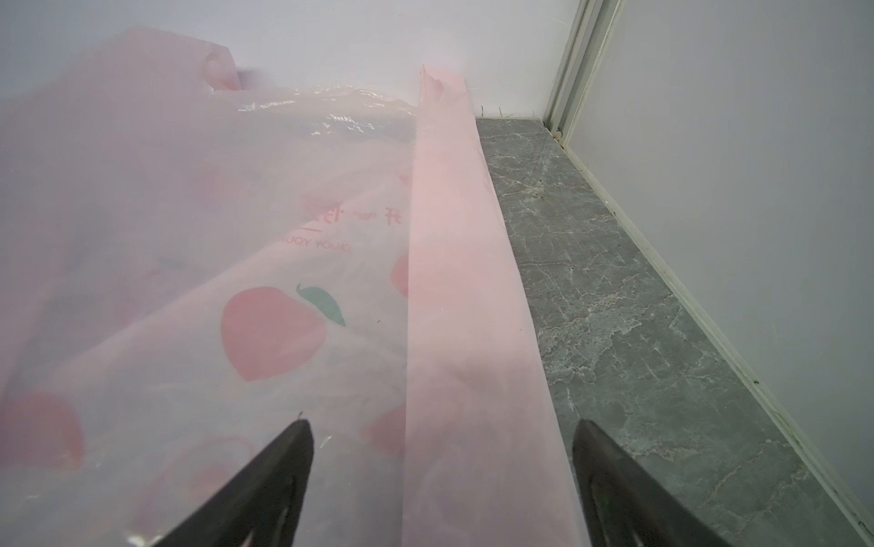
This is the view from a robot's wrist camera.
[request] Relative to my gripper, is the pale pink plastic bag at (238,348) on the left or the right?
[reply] left
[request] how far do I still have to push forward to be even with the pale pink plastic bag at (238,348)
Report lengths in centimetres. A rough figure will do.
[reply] 8
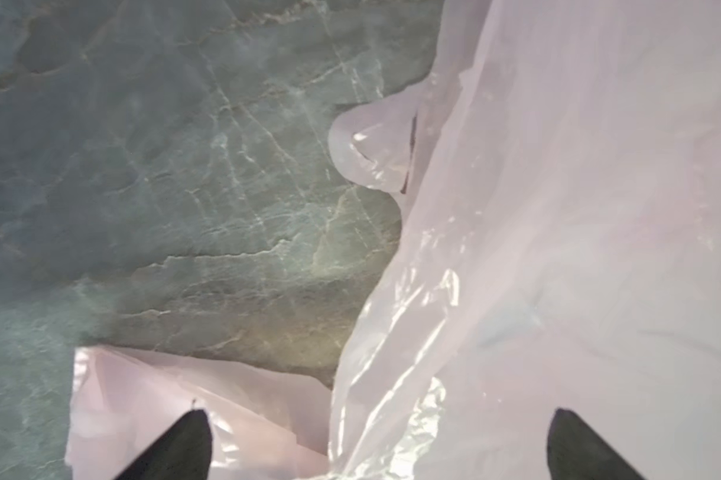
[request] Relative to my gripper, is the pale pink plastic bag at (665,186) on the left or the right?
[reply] right
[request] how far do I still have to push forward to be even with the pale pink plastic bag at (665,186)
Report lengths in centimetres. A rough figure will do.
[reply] 7
